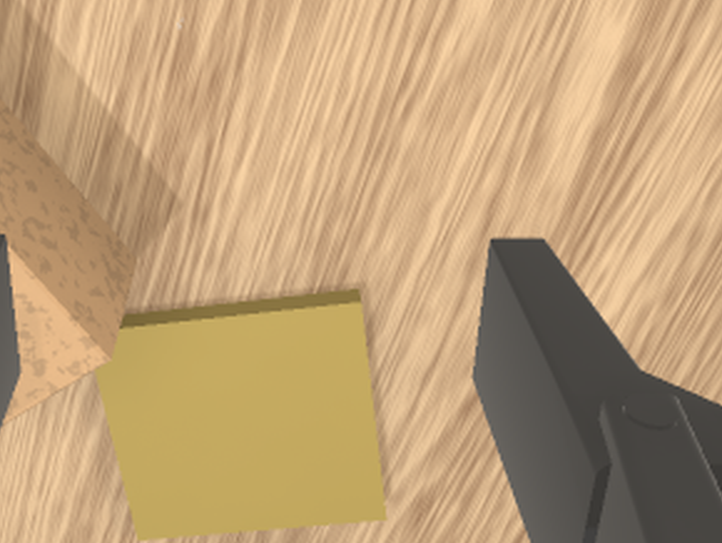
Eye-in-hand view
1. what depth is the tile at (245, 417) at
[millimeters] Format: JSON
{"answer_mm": 278}
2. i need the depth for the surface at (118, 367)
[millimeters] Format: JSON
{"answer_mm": 267}
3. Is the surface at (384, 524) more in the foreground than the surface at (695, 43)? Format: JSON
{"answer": false}
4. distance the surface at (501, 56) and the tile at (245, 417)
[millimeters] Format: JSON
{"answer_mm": 122}
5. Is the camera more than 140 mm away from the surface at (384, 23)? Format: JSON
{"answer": true}
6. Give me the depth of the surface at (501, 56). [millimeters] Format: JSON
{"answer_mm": 239}
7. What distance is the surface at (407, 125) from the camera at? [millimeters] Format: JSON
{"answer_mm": 246}
